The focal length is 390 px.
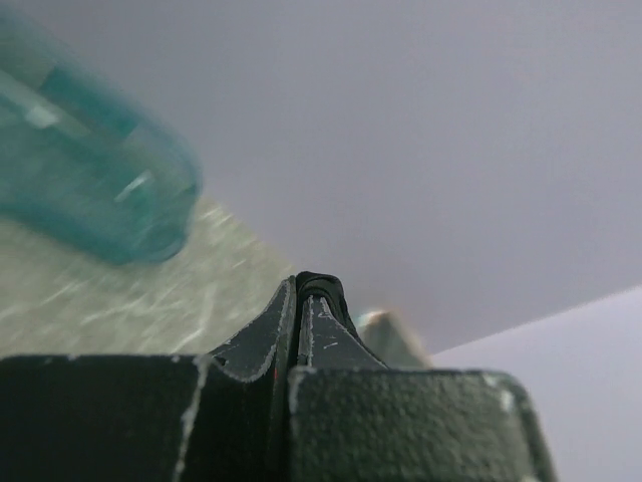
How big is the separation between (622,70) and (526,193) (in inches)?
8.88

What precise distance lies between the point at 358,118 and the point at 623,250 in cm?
61.3

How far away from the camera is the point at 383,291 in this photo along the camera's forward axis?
0.926 meters

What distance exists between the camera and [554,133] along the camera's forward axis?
0.626 metres

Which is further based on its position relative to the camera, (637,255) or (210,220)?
(637,255)

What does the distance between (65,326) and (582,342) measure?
3.223 feet

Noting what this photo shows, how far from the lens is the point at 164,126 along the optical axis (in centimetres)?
66.6

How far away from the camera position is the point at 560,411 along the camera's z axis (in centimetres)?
81.5

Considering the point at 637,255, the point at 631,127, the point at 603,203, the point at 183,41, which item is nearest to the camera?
the point at 183,41

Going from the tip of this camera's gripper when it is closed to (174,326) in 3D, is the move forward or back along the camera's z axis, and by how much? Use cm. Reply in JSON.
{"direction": "forward", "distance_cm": 43.1}

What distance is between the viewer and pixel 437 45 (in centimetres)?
54.8

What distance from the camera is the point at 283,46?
0.565 meters

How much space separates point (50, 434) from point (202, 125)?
0.689m

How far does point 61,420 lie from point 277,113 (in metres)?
0.649

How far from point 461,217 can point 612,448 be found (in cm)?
51.1

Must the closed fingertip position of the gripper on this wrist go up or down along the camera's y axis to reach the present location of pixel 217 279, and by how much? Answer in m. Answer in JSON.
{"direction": "down", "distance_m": 0.046}

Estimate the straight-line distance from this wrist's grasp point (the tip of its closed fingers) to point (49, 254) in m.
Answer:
0.471

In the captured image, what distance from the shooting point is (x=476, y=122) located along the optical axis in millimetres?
623

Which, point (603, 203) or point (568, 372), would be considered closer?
point (603, 203)

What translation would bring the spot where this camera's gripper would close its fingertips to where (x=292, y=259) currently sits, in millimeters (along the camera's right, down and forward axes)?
(-54, 18, 722)

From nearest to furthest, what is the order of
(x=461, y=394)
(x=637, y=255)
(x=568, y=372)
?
(x=461, y=394), (x=637, y=255), (x=568, y=372)

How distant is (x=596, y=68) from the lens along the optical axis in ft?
1.822

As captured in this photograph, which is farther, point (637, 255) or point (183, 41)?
point (637, 255)

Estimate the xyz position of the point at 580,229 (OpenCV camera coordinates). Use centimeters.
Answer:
(50.8, -2.7, 75.7)

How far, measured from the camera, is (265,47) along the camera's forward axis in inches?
22.35

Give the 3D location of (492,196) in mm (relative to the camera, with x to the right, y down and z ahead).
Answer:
(317, -87, 719)

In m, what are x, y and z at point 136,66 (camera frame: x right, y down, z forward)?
(-0.282, -0.273, 0.600)
